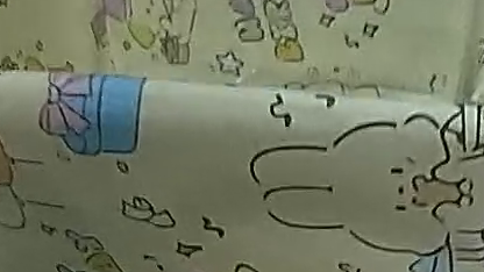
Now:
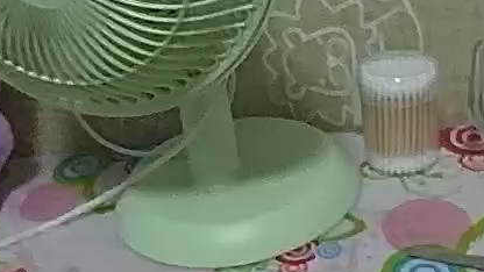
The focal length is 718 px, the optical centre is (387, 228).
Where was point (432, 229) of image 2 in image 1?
out of view
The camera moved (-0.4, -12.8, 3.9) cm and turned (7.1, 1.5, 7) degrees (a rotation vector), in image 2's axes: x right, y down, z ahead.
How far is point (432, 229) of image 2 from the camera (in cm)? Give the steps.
Match in image 1: out of view, so can't triangulate
Depth ≈ 46.3 cm
